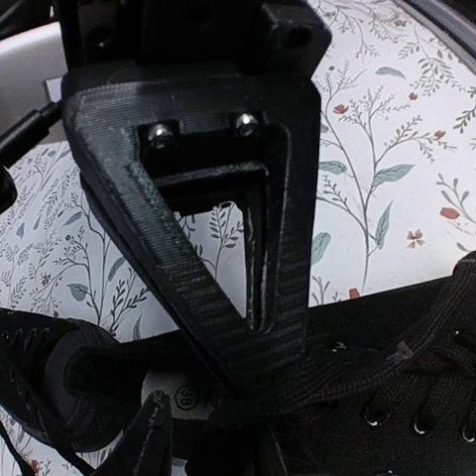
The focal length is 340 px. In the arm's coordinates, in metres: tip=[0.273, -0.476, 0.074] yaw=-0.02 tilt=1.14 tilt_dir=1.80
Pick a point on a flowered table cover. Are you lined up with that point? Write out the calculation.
Flowered table cover: pixel (425, 163)
Spot straight below the gripper: (279, 417)
Gap right in the picture ≈ 0.110 m
Gap up in the picture ≈ 0.122 m
Picture right, in the arm's axes = (cos(yaw), sin(yaw)) = (cos(-0.02), sin(-0.02)) = (1.000, -0.020)
Picture up, in the arm's axes = (-sin(yaw), cos(yaw)) = (0.020, 1.000)
Move = gap right × picture right + gap up × picture up = 0.110 × (1.000, -0.020) + 0.122 × (0.020, 1.000) = (0.112, 0.120) m
New position = tip + move = (0.273, -0.476) + (0.112, 0.120) = (0.385, -0.356) m
Distance to move = √(0.112² + 0.120²) = 0.164 m
Lined up (within 0.02 m)? 0.164 ≥ 0.02, so no
